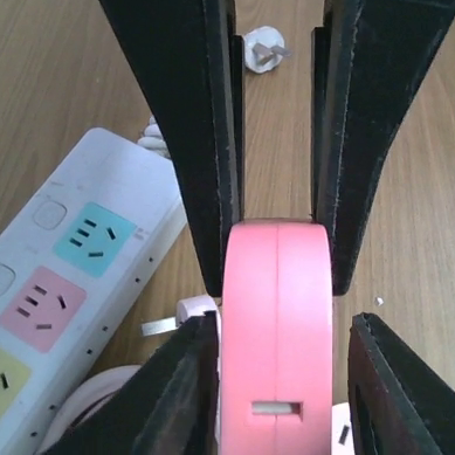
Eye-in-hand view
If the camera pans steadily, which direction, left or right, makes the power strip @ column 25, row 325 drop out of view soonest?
Right
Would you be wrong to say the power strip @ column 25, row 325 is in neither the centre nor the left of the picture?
Yes
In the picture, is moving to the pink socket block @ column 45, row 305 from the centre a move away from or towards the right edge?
Away from
